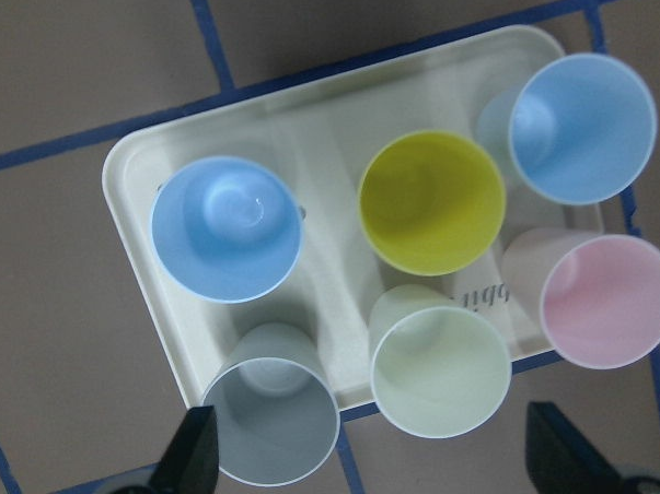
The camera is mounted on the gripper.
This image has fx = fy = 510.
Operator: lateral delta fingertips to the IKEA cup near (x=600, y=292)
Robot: right 14.2 cm
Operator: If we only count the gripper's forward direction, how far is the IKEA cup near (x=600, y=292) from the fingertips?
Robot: approximately 13.5 cm
